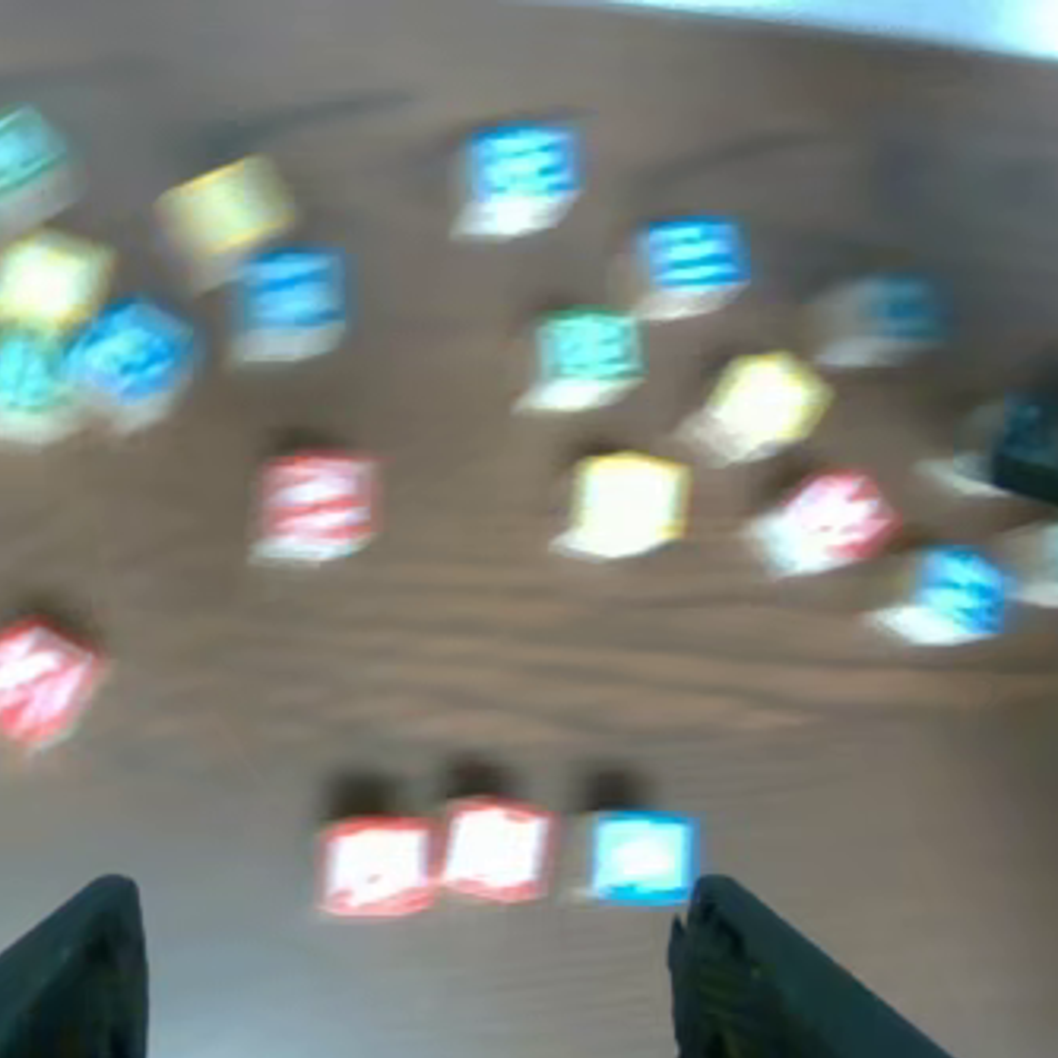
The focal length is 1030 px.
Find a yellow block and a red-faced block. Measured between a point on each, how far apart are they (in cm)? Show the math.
Yellow block: pixel (49, 270), depth ~ 36.1 cm
Red-faced block: pixel (33, 679), depth ~ 32.9 cm
Gap across the image ~ 14.0 cm
Depth gap = 36.1 - 32.9 = 3.2 cm
Distance = sqrt(gap across the image**2 + depth gap**2) = sqrt(14.0**2 + 3.2**2) = 14.4 cm
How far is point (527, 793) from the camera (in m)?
0.393
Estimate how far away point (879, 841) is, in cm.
42.6
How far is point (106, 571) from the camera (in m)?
0.372
